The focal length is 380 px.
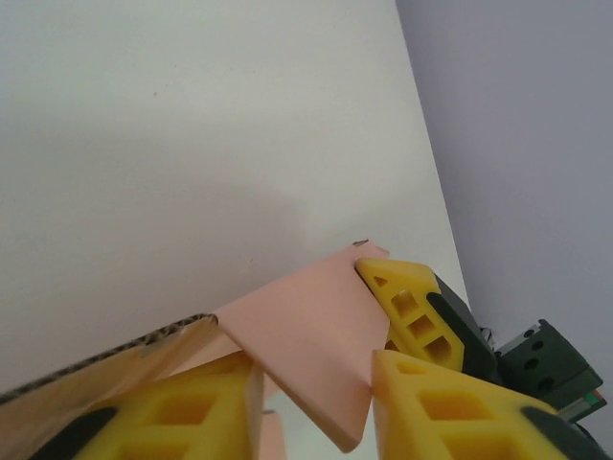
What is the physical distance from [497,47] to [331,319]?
606 millimetres

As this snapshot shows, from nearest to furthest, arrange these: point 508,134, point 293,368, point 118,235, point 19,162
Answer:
point 293,368 < point 19,162 < point 118,235 < point 508,134

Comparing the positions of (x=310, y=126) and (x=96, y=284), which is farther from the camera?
(x=310, y=126)

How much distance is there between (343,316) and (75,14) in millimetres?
212

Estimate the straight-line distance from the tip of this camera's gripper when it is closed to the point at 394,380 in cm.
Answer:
2.6

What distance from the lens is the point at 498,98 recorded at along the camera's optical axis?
0.58 m

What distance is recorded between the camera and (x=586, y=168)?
541 mm

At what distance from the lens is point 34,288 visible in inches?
6.60

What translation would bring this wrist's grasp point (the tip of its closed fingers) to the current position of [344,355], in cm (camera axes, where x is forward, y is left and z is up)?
(1.3, -1.0, -0.1)

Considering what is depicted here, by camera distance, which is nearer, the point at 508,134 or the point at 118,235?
the point at 118,235

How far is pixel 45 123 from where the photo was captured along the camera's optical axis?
0.594 feet

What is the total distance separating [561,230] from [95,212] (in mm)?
647

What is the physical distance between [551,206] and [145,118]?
60.4 centimetres

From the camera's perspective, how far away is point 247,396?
7.0 cm

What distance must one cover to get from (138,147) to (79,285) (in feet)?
0.28

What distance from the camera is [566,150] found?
54.9 cm

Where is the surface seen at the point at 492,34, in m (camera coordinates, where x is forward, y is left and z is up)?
(0.557, -0.284, 0.292)

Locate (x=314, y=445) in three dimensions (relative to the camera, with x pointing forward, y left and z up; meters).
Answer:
(0.298, -0.009, -0.172)

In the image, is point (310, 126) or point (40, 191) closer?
point (40, 191)

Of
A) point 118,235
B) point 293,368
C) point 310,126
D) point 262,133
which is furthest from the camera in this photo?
point 310,126

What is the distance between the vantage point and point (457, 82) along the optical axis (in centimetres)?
60.8

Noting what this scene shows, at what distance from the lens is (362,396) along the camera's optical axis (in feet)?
0.32

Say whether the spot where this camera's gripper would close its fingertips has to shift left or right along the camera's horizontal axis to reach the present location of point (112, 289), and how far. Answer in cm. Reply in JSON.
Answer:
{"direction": "left", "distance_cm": 10.1}

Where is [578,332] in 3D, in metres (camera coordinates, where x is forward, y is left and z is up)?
(0.619, -0.457, -0.170)

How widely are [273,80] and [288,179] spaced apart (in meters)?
0.09

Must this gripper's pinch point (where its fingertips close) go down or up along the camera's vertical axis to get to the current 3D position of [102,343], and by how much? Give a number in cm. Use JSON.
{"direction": "down", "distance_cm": 2.2}

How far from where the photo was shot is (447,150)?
65.1cm
